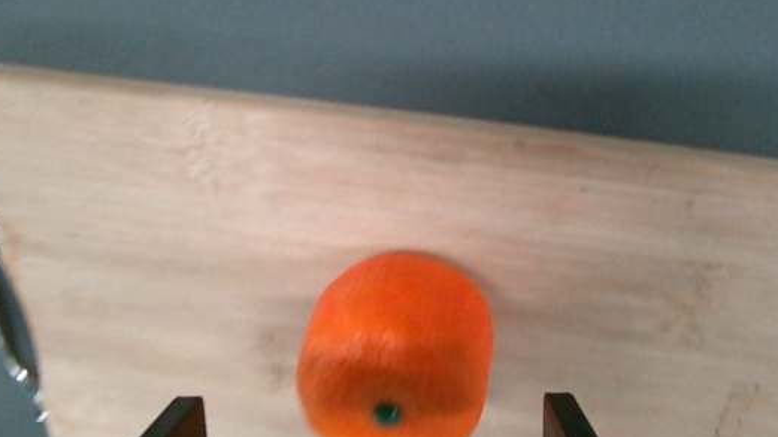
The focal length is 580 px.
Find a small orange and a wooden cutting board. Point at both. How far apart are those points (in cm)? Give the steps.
Small orange: pixel (394, 364), depth ≈ 17.3 cm
Wooden cutting board: pixel (683, 288), depth ≈ 20.7 cm
Difference across the image ≈ 10.4 cm
Depth difference = 20.7 − 17.3 = 3.4 cm
Distance = √(difference across the image² + depth difference²) = √(10.4² + 3.4²) = 10.9 cm
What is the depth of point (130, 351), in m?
0.253
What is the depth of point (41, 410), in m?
0.288
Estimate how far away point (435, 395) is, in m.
0.175
